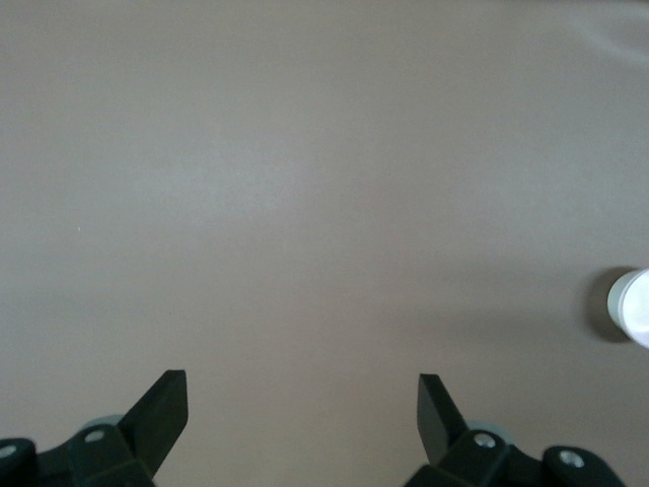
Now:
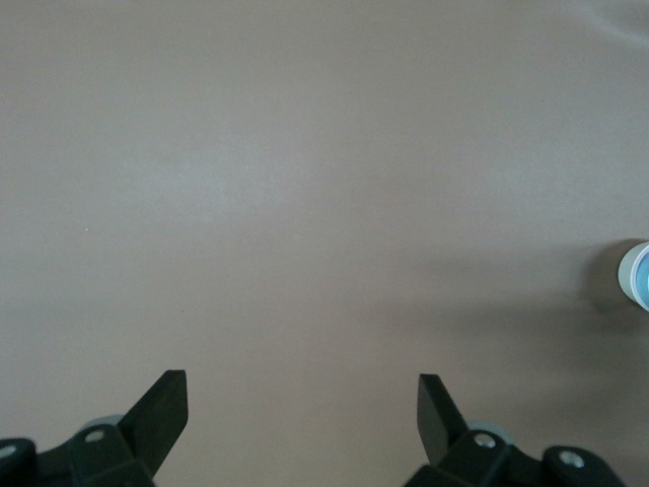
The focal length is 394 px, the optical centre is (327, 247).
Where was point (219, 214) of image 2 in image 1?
[210, 218]
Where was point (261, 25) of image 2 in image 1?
[257, 33]
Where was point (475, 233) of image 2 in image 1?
[464, 246]
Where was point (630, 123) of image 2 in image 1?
[625, 140]
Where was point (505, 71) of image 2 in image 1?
[500, 84]
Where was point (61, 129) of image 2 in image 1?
[58, 129]
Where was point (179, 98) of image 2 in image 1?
[175, 103]
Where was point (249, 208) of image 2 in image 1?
[240, 213]
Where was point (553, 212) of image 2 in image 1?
[544, 227]
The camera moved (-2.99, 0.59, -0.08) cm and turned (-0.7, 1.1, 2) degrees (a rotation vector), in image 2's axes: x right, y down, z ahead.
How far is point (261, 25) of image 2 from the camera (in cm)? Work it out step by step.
Same point in image 1: (257, 33)
Lens distortion: small
With the camera's turn undone = (257, 33) rotated by (0.7, -1.1, -2) degrees = (241, 29)
Disparity in x = 241 - 261 = -20 px
Pixels from centre = 241 - 327 = -86 px
Depth = (focal length × move right - pixels from centre × move ahead) / disparity = (394 × (-2.99) - (-86) × (-0.08)) / (-20) = (-1178.06 - 6.88) / (-20) = -1184.94 / (-20) = 59.2 cm
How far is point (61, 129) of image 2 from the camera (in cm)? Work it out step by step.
Same point in image 1: (58, 129)
Lens distortion: small
With the camera's turn undone = (58, 129) rotated by (0.7, -1.1, -2) degrees = (42, 132)
Disparity in x = 42 - 61 = -19 px
Pixels from centre = 42 - 327 = -285 px
Depth = (focal length × move right - pixels from centre × move ahead) / disparity = (394 × (-2.99) - (-285) × (-0.08)) / (-19) = (-1178.06 - 22.8) / (-19) = -1200.86 / (-19) = 63.2 cm
